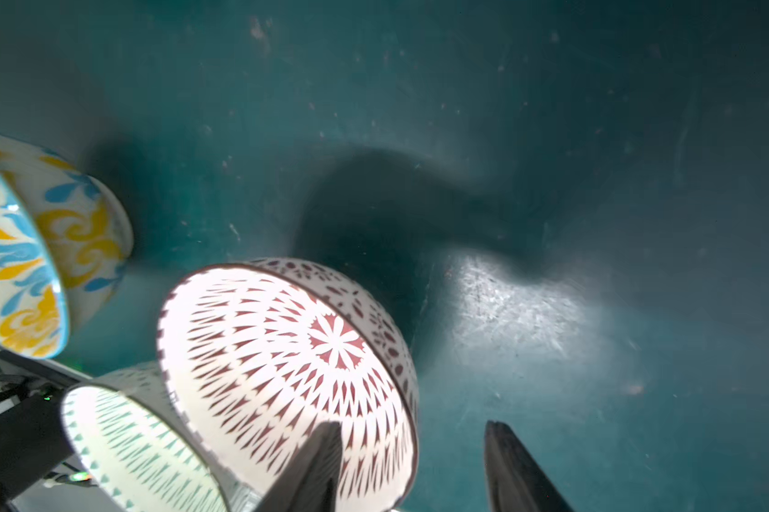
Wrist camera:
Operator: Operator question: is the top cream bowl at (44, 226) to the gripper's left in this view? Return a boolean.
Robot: true
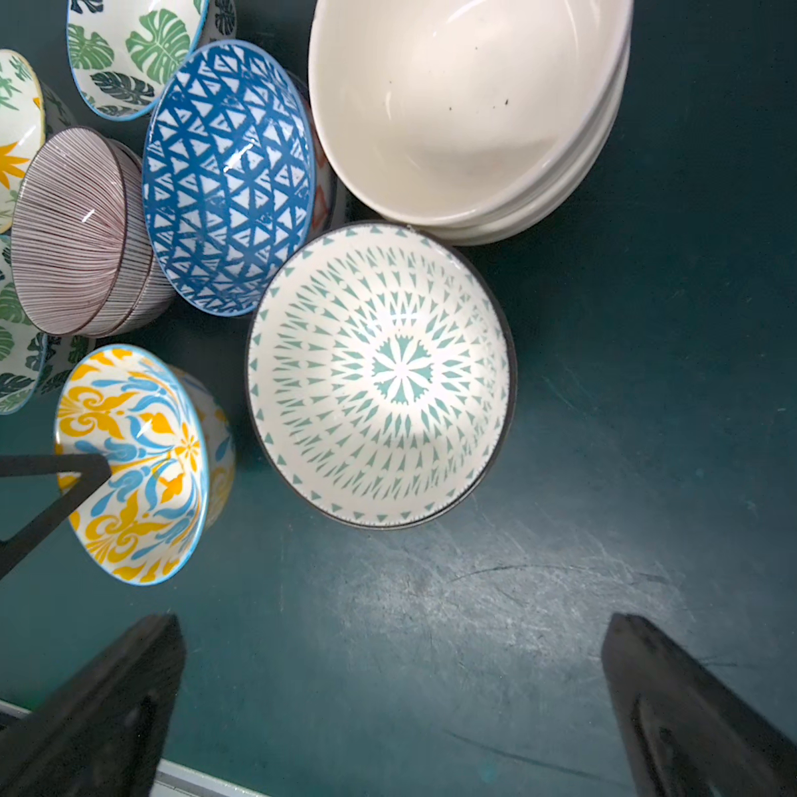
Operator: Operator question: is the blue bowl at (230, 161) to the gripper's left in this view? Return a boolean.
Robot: true
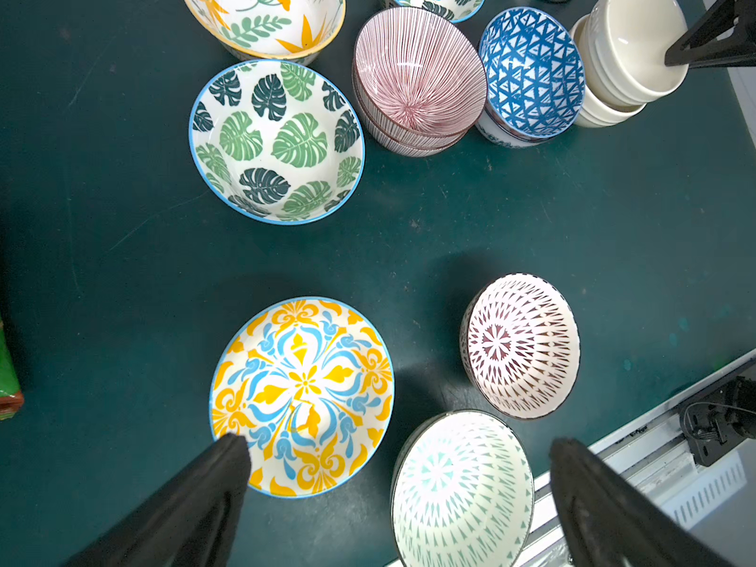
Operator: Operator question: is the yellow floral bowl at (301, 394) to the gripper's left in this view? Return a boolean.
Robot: true
